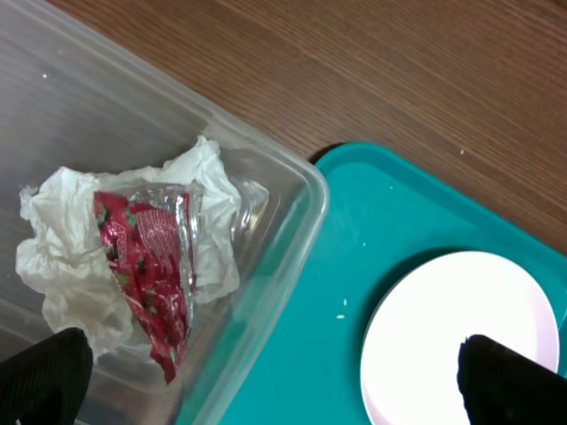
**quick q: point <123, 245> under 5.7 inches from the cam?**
No

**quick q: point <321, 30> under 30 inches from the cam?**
Yes

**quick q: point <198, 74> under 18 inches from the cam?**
Yes

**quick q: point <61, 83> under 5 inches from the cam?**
No

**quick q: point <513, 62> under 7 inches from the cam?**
No

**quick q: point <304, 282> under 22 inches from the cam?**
Yes

